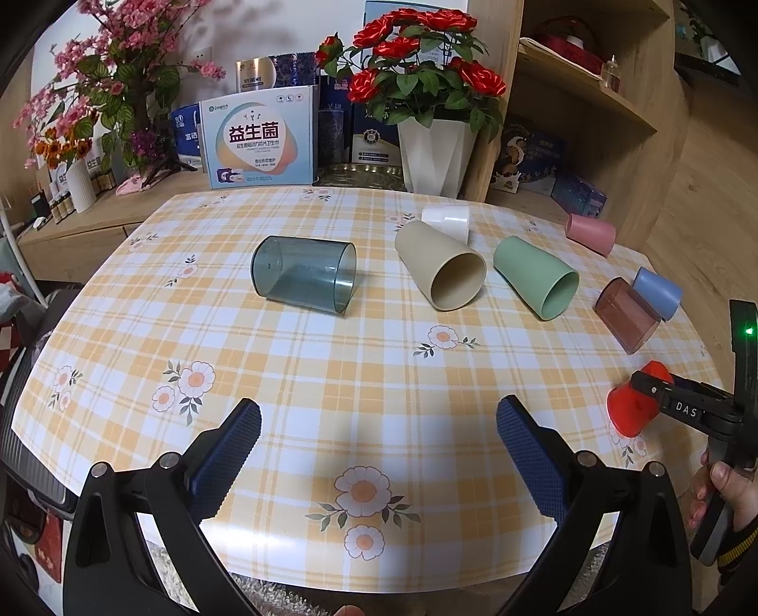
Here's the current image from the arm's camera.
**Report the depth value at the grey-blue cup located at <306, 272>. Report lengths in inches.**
About 10.0 inches.

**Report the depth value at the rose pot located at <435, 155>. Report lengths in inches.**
About 19.3 inches.

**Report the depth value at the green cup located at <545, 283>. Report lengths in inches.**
About 11.1 inches.

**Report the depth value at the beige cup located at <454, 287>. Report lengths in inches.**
About 12.9 inches.

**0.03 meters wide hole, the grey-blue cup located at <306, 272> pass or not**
No.

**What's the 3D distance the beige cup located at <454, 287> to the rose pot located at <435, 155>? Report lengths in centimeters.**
About 31.9 centimeters.

